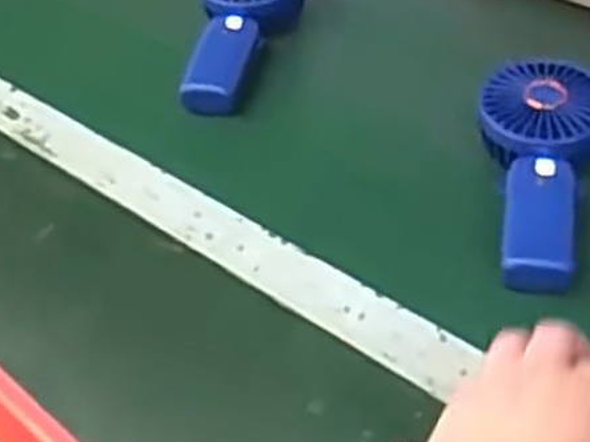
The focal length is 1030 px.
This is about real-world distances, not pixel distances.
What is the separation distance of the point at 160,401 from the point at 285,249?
12.0 cm

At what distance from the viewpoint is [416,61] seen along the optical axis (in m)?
0.947

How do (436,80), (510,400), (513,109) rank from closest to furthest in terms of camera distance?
(510,400) → (513,109) → (436,80)

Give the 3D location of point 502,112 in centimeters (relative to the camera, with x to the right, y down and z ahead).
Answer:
(14.2, -7.4, 69.6)

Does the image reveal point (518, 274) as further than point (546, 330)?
Yes

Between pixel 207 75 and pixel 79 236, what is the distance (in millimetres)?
170

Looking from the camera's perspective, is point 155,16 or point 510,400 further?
point 155,16

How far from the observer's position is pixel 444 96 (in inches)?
36.13

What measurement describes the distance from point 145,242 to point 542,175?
10.20 inches

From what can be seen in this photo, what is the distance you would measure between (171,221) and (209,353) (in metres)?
0.096

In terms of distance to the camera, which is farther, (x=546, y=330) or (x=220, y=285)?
(x=220, y=285)

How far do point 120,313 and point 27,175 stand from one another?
0.145m

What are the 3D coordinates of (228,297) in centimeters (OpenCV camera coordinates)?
(-4.1, 4.7, 64.7)

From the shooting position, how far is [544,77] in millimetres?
698

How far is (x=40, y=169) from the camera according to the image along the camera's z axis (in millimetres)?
744

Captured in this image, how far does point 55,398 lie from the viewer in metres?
0.656

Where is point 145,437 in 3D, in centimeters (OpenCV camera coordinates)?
(-9.0, 13.1, 64.2)

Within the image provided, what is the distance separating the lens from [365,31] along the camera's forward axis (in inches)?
38.23

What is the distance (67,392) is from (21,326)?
51mm

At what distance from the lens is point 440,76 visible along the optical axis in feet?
3.057

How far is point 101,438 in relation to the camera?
648 millimetres

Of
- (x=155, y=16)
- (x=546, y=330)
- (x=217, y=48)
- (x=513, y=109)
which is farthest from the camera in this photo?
(x=155, y=16)

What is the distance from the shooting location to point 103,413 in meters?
0.651
